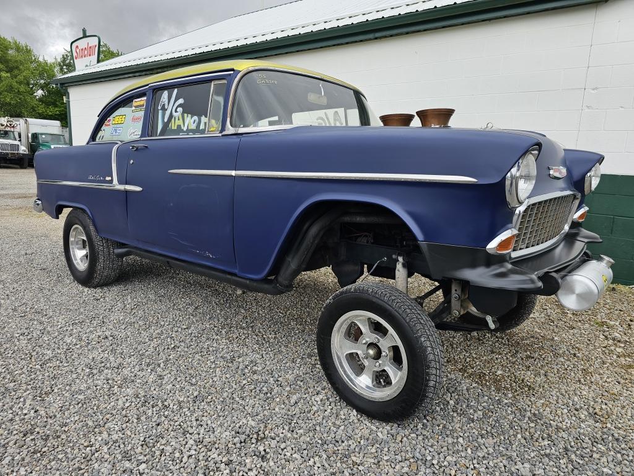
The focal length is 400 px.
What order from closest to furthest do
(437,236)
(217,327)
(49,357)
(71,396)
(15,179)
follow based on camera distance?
(437,236)
(71,396)
(49,357)
(217,327)
(15,179)

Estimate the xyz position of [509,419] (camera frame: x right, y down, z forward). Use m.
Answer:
(1.02, 0.96, 2.13)

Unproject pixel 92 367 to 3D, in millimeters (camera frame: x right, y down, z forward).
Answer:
(-1405, 807, 2524)

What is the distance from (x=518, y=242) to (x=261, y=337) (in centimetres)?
187

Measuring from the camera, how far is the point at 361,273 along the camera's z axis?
8.43ft

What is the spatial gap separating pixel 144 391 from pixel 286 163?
1523 mm

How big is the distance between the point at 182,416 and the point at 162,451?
241mm

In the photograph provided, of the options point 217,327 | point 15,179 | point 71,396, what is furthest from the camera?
point 15,179

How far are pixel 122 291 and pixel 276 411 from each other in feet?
7.90

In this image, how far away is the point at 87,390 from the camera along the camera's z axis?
2286 mm

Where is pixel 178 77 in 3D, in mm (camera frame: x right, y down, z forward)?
(-1073, -1240, 3116)

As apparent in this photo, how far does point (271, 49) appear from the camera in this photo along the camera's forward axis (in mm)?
6371

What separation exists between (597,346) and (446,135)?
2281 mm

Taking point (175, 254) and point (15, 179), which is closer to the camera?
point (175, 254)

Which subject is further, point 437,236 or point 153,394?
point 153,394

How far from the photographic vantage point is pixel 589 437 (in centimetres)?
201

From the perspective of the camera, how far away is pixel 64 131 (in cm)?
2732

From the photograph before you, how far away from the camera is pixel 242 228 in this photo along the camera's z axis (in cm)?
252

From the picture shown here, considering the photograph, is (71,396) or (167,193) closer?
(71,396)

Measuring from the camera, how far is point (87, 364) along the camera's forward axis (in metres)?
2.55

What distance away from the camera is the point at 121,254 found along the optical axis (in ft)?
11.7

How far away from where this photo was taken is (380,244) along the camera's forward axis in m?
2.39

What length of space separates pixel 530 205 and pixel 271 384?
1.71 m
